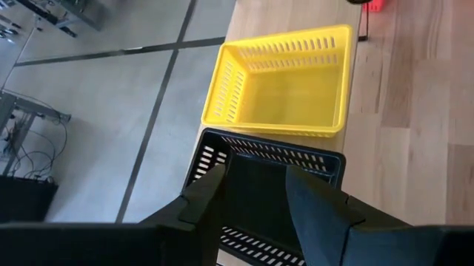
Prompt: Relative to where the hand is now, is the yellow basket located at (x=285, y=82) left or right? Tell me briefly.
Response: The answer is right.

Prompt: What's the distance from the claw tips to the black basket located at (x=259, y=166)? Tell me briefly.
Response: It's 180 mm.

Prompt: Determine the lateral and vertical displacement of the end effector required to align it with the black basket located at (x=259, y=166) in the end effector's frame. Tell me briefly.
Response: You'd move 14 mm to the right and 78 mm down.

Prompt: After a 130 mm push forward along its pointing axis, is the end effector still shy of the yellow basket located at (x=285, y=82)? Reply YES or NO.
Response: YES.

